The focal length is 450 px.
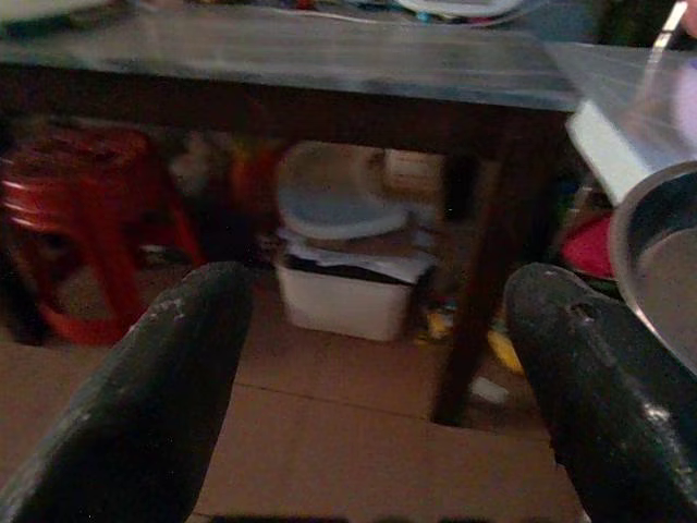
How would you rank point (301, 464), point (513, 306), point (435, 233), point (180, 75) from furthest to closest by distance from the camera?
point (435, 233)
point (301, 464)
point (180, 75)
point (513, 306)

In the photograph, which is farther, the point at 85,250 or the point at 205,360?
the point at 85,250

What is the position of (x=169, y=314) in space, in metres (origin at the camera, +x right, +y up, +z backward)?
(-0.030, -0.008, -0.072)

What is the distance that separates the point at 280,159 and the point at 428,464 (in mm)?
761

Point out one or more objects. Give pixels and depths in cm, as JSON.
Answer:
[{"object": "white storage box", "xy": [343, 289], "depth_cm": 95.4}]

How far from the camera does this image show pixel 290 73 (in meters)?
0.504

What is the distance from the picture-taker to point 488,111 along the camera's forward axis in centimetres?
48.8

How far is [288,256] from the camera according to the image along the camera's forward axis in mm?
954

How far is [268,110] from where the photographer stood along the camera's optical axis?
53.2 cm

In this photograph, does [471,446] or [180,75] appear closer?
[180,75]

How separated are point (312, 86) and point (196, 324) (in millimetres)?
479

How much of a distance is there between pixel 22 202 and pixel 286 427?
66.2 centimetres

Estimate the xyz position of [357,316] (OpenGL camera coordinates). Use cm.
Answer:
(1.1, -12.2, -101.0)

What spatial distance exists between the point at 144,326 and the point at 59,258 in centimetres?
109.7

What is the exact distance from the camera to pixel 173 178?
37.50 inches

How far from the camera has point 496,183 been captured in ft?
1.758

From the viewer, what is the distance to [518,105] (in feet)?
1.565

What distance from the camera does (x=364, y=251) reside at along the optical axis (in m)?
0.932
